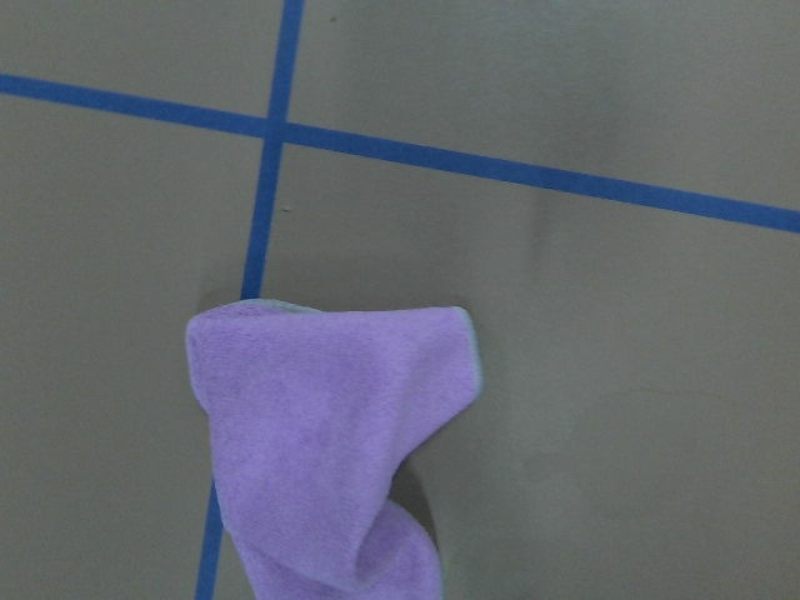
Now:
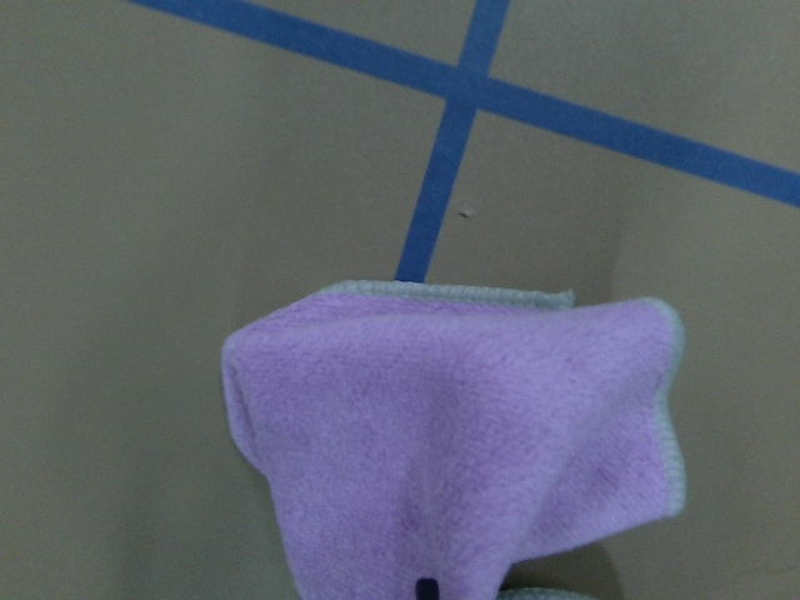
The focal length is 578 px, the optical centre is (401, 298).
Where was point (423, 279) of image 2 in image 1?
[265, 256]
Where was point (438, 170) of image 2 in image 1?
[264, 184]
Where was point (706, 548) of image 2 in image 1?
[497, 436]
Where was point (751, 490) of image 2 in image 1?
[521, 388]
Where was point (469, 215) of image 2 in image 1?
[289, 211]
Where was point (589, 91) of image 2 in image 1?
[353, 121]
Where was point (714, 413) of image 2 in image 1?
[481, 332]
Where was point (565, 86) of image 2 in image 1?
[337, 120]
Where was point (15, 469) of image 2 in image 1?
out of view
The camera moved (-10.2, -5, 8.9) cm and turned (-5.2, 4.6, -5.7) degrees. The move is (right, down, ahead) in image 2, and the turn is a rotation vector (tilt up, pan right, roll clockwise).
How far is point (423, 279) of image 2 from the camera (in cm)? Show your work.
In image 1: (265, 256)
Lens distortion: small
Corrected for the turn = (265, 256) rotated by (5.2, -4.6, 5.7) degrees = (221, 185)
Parallax in x = 221 - 423 = -202 px
Pixels from centre = 221 - 401 = -180 px
Depth = (focal length · move right - pixels from centre · move ahead) / parallax = (578 · (-10.2) - (-180) · 8.9) / (-202) = (-5895.6 - (-1602)) / (-202) = -4293.6 / (-202) = 21.3 cm
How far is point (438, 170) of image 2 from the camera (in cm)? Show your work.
In image 1: (264, 184)
Lens distortion: small
Corrected for the turn = (264, 184) rotated by (5.2, -4.6, 5.7) degrees = (225, 109)
Parallax in x = 225 - 438 = -213 px
Pixels from centre = 225 - 401 = -176 px
Depth = (focal length · move right - pixels from centre · move ahead) / parallax = (578 · (-10.2) - (-176) · 8.9) / (-213) = (-5895.6 - (-1566.4)) / (-213) = -4329.2 / (-213) = 20.3 cm
